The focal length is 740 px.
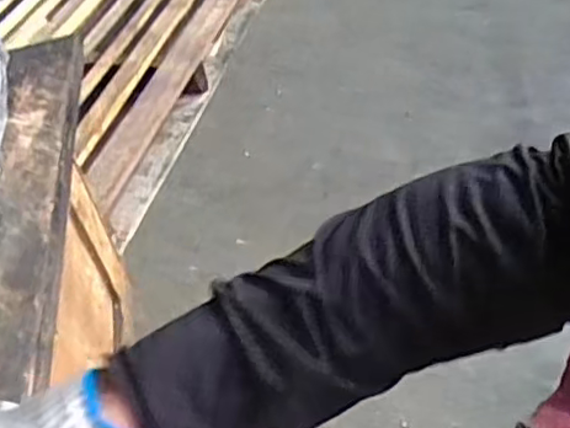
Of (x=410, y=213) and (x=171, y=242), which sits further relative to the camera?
(x=171, y=242)

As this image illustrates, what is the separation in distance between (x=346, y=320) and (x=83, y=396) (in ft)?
0.350

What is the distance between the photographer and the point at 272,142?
1.674 m

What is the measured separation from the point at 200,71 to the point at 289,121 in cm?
25.9

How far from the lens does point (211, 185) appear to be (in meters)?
1.579

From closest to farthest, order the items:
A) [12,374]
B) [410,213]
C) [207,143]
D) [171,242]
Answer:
[410,213]
[12,374]
[171,242]
[207,143]

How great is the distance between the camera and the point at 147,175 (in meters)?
1.634

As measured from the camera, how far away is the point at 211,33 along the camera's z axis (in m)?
1.880

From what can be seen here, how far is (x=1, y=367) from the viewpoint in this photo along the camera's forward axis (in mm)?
613

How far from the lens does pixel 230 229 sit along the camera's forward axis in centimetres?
146.9

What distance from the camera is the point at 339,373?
0.303 metres

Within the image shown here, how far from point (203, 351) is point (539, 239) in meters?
0.141

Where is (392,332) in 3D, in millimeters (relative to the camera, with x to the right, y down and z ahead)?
(45, 50, 311)

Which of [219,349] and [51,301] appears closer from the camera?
[219,349]

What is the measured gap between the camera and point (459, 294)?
30.9 cm

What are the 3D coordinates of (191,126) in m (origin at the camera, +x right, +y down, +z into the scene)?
(-0.217, -0.205, 1.741)

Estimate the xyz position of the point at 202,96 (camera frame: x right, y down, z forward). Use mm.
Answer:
(-197, -283, 1802)

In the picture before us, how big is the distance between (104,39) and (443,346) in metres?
1.713

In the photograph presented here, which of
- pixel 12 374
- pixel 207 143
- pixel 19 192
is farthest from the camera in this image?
pixel 207 143

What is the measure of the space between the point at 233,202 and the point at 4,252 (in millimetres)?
836

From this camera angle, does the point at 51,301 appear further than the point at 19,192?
No

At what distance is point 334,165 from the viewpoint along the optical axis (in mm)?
1586

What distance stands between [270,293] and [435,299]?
2.74 inches
